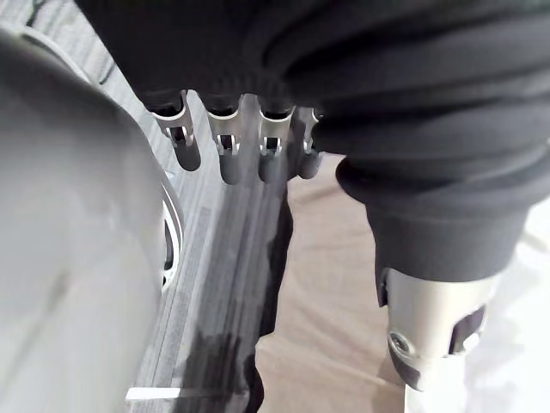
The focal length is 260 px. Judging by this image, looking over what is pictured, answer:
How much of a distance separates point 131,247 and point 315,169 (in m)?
0.119

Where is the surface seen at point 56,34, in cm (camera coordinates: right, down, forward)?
(-46.4, -37.0, 52.5)

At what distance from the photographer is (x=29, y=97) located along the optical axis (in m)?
0.115

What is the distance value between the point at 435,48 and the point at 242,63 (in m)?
0.047

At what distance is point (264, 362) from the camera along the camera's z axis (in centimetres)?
45.3

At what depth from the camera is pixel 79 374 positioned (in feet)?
0.426

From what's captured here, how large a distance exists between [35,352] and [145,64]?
0.127m

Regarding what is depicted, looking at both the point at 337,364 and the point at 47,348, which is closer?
the point at 47,348

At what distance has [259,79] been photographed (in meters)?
0.075

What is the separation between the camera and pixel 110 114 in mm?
150

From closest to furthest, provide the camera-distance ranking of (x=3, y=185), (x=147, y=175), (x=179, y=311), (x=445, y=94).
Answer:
1. (x=445, y=94)
2. (x=3, y=185)
3. (x=147, y=175)
4. (x=179, y=311)

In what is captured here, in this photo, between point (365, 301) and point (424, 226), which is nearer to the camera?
point (424, 226)

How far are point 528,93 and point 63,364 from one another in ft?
0.627

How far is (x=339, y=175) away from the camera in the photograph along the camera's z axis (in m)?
0.081

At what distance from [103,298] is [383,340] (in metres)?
0.291

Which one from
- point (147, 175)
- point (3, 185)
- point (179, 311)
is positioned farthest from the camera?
point (179, 311)

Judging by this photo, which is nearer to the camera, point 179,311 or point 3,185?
point 3,185

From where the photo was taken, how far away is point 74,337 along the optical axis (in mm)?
127

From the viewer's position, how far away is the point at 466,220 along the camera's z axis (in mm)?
58

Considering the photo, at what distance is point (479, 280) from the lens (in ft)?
0.217

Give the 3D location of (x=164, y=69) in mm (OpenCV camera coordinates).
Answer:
(-36, -45, 80)

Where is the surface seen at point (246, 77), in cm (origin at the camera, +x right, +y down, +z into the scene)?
(-1.1, -4.1, 7.7)

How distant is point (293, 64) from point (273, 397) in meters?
0.497
